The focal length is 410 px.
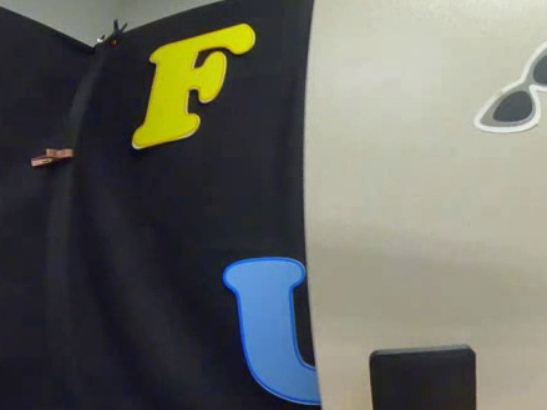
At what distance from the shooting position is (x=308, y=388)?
23.73 inches

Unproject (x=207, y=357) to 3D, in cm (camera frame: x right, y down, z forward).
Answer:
(-14.0, 30.8, 71.5)

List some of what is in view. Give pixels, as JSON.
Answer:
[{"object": "pale cabinet door", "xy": [497, 229]}]

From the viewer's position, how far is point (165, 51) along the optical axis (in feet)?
2.910

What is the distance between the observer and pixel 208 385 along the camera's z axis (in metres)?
0.689

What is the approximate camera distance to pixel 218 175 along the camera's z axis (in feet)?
2.553

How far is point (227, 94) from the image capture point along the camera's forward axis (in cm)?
80.0

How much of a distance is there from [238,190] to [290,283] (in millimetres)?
222

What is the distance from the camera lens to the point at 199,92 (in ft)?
2.697

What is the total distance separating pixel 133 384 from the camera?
0.739m

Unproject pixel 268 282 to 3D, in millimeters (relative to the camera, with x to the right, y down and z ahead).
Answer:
(-11, 145, 680)

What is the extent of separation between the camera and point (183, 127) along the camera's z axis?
0.830m
